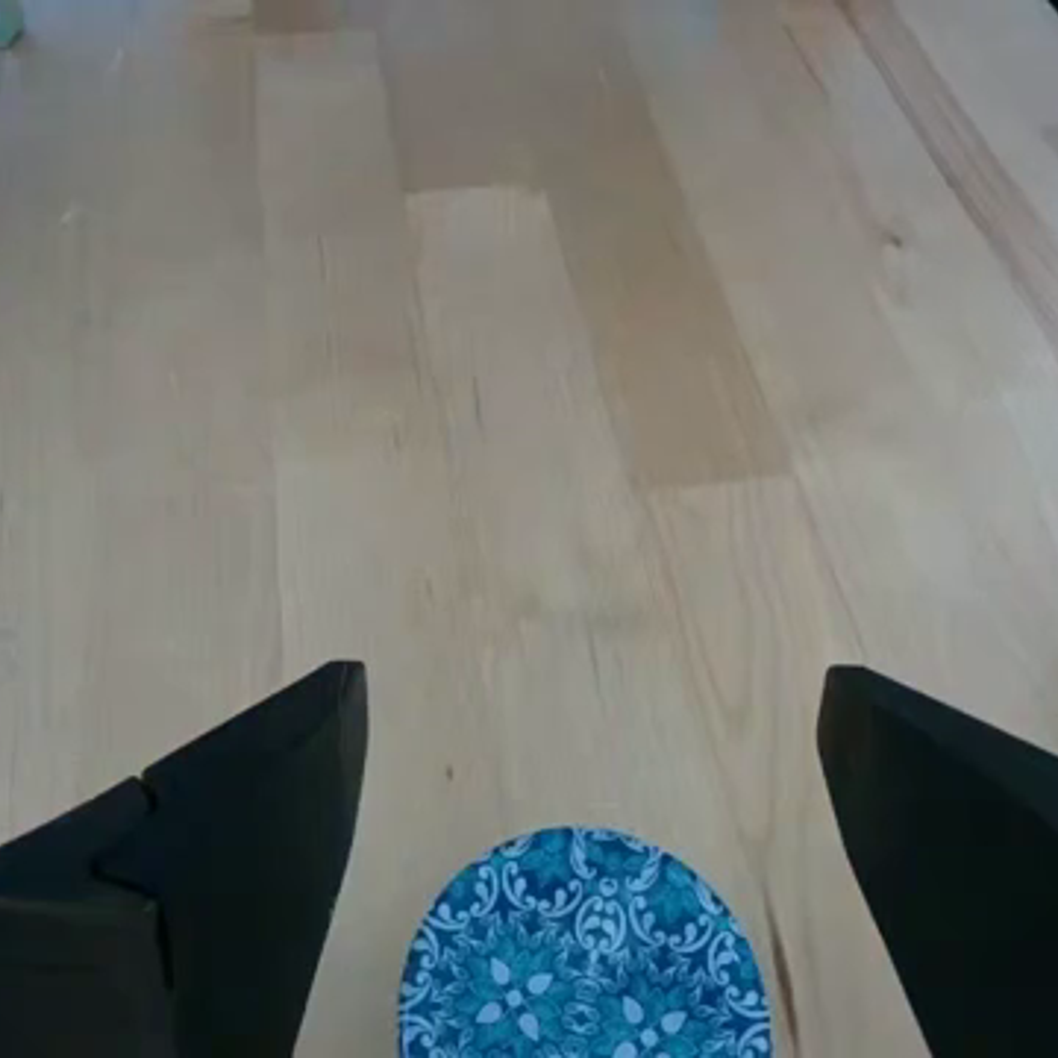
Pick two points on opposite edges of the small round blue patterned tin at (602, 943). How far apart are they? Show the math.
True size ~ 5.8 cm
Edge pixels: (415, 943), (747, 943)
Size in pixels = 747 - 415 = 332 px
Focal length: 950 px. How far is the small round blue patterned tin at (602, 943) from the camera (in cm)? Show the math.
Distance = focal length * true size / size in pixels = 950 * 5.8 / 332 = 16.6 cm
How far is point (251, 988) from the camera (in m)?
0.073
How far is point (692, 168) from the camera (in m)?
0.336
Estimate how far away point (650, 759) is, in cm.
22.3
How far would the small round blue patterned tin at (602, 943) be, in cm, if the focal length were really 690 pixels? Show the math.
Distance = focal length * true size / size in pixels = 690 * 5.8 / 332 = 12.1 cm
